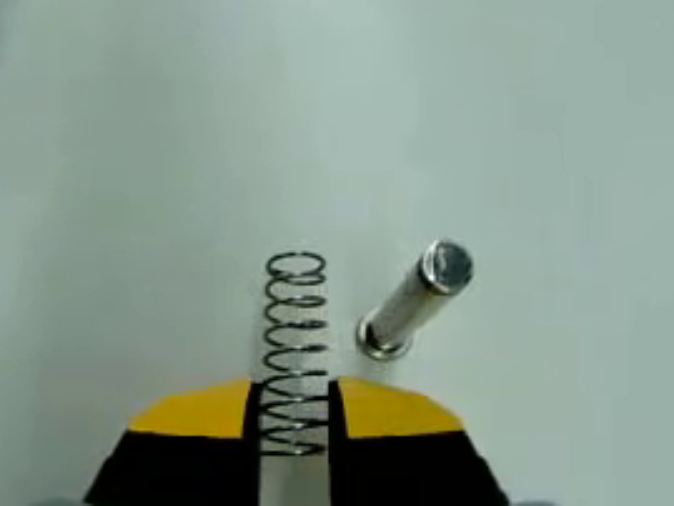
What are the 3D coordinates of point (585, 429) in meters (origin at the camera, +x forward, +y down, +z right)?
(0.156, 0.062, 0.081)

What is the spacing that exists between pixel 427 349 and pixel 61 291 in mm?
113

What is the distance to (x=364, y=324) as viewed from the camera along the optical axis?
15.7 cm

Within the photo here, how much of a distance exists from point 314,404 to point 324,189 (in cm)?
7.2

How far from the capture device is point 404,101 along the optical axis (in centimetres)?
19.8

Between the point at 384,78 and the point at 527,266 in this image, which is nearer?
the point at 527,266

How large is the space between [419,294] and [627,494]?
0.385 ft

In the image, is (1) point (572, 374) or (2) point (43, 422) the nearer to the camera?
(2) point (43, 422)

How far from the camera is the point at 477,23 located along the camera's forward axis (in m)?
0.225

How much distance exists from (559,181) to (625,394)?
0.086 metres

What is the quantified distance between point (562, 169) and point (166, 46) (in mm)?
168

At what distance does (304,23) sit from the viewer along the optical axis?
208 millimetres

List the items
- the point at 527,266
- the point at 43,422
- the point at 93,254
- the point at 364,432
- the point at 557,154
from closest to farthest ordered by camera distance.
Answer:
the point at 364,432, the point at 43,422, the point at 93,254, the point at 527,266, the point at 557,154

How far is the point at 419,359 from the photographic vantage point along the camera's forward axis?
159 millimetres

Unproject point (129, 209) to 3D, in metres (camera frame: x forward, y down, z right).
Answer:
(0.163, -0.013, -0.068)

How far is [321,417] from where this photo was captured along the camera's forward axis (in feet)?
0.485

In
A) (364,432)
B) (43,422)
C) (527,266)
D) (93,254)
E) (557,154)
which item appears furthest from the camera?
(557,154)

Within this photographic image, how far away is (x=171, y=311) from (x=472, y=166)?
0.117 metres

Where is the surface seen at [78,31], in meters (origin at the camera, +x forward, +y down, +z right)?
(0.190, -0.090, -0.110)

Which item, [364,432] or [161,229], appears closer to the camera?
[364,432]

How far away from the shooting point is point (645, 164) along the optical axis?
0.206 metres

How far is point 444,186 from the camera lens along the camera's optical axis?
0.609ft

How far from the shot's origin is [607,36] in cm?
24.0
